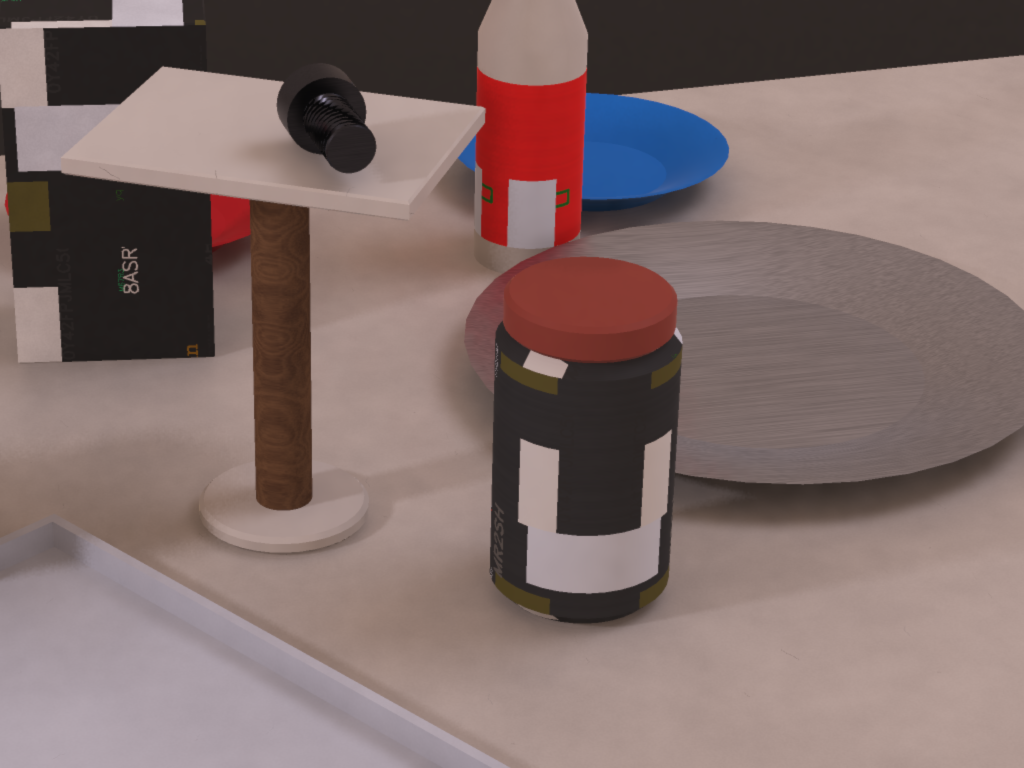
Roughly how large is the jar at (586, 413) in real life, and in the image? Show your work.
True size ≈ 14.1 cm
Endpoints: (581, 622), (591, 257)
Size in the image = √((591 - 581)² + (622 - 257)²) = 365 px
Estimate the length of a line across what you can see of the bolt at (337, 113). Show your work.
True size ≈ 3.1 cm
Endpoints: (297, 144), (361, 95)
Size in the image = √((361 - 297)² + (144 - 95)²) = 81 px
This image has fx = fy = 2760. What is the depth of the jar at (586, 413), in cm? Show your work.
Depth = focal length × true size / size in the image = 2760 × 14.1 / 365 = 106.6 cm
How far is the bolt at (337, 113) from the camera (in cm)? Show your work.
Depth = focal length × true size / size in the image = 2760 × 3.1 / 81 = 105.6 cm
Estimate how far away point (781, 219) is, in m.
1.427
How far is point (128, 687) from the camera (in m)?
1.023
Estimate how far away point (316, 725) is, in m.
1.004
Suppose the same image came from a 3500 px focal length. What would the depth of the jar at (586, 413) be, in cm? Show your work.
Depth = focal length × true size / size in the image = 3500 × 14.1 / 365 = 135.2 cm
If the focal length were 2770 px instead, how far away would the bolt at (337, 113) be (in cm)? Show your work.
Depth = focal length × true size / size in the image = 2770 × 3.1 / 81 = 106.0 cm
